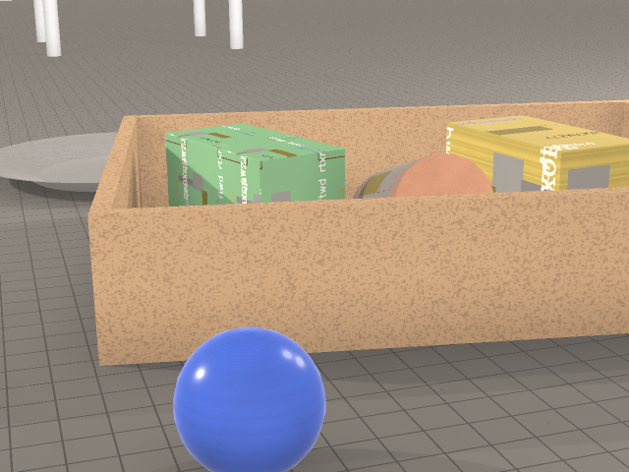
### If I'm looking through this camera, how far away is the ball located at column 249, row 402 (mm)? Roughly is fine. Digits only.
342

### If I'm looking through this camera, how far away is point column 109, row 114 (mm)? Roughly is fine. Digits only.
1243

### If I'm looking through this camera, how far away is point column 165, row 386 (mm)? Roughly is fine. Digits only.
453

### If I'm looking through this camera, how far away is point column 22, row 58 (mm)? Roughly is fine. Digits only.
1958

### If I'm looking through this camera, how far away is point column 486, row 330 (mm)? Roughly is fine. Digits only.
498

### If I'm looking through this camera, how far away is point column 53, row 146 (mm)? Roughly is fine. Digits only.
961

